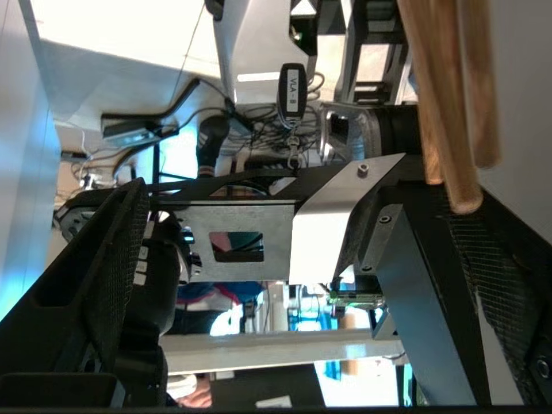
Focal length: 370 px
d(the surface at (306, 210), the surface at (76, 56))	40.5 inches
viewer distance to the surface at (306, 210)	13.0 inches
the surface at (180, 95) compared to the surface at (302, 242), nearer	the surface at (302, 242)
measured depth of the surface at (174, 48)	40.5 inches
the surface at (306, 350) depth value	39.0 inches
